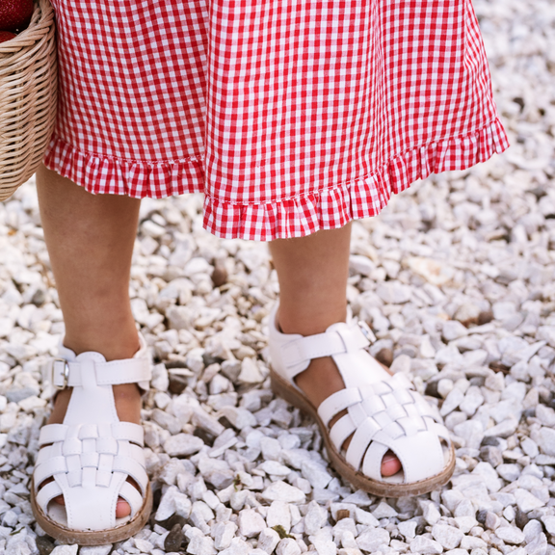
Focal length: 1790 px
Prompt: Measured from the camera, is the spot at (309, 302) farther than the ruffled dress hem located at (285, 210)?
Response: yes

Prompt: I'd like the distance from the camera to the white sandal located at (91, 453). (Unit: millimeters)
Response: 1304

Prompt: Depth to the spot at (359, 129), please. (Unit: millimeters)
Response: 1199

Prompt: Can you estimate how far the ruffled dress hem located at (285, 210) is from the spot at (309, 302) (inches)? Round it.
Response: 8

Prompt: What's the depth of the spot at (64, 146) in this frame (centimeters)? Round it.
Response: 124

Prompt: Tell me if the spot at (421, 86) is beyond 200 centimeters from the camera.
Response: no

